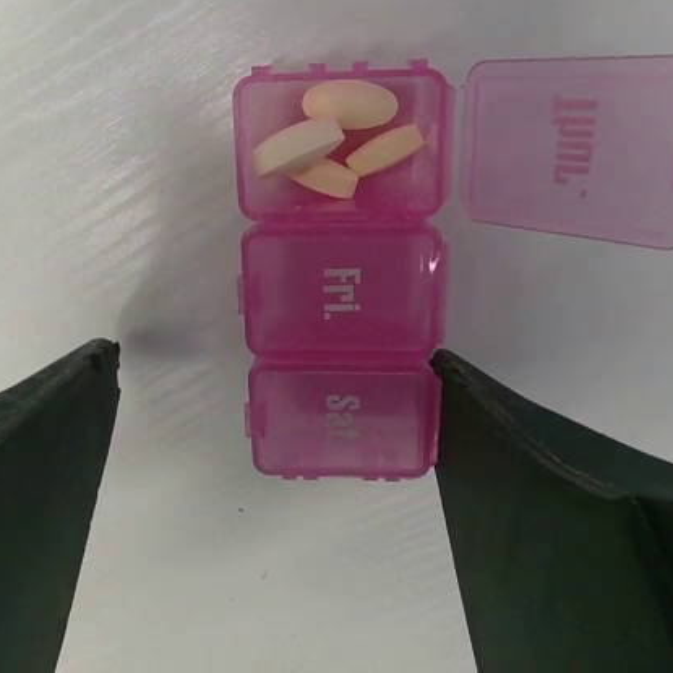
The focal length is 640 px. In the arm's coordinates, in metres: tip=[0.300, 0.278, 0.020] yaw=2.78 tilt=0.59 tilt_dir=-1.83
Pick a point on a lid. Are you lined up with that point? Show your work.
Lid: at (586, 145)
Where the gripper would land: (267, 359)
Error right in the picture ≈ 0.052 m
Error up in the picture ≈ 0.053 m
Picture right, in the arm's axes = (cos(yaw), sin(yaw)) = (cos(2.78), sin(2.78)) = (-0.935, 0.354)
Picture up, in the arm's axes = (-sin(yaw), cos(yaw)) = (-0.354, -0.935)
Move = error right × picture right + error up × picture up = 0.052 × (-0.935, 0.354) + 0.053 × (-0.354, -0.935) = (-0.067, -0.031) m
Target = tip + move = (0.300, 0.278) + (-0.067, -0.031) = (0.233, 0.247) m
Length of the move = √((-0.067)² + (-0.031)²) = 0.074 m
Lined up (within 0.02 m)? 0.074 ≥ 0.02, so no
